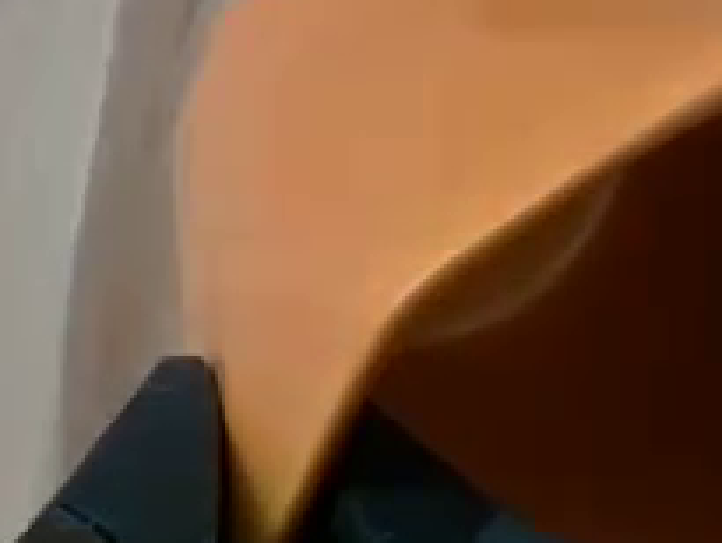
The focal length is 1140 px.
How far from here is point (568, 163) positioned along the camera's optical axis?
0.079 metres

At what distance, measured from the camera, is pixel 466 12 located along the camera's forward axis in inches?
4.21

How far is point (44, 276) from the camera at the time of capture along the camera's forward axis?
38.5 centimetres

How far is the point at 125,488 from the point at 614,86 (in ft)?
0.144

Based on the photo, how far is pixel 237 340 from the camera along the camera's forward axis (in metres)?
0.099

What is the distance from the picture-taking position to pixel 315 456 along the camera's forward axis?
0.081m

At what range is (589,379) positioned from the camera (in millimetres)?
154

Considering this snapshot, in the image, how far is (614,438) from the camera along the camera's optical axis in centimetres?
15.0

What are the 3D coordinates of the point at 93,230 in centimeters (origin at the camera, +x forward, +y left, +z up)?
(38.8, 9.3, 1.4)

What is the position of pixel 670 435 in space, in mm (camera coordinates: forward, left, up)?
(149, -37, -20)

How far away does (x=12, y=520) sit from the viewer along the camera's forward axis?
0.379 metres

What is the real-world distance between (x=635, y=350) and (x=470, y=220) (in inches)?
3.17

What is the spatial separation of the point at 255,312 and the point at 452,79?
25mm

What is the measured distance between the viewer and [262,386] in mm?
91

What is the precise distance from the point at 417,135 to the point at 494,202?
0.016 m

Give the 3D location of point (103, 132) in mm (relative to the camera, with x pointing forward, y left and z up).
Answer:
(390, 90, 49)
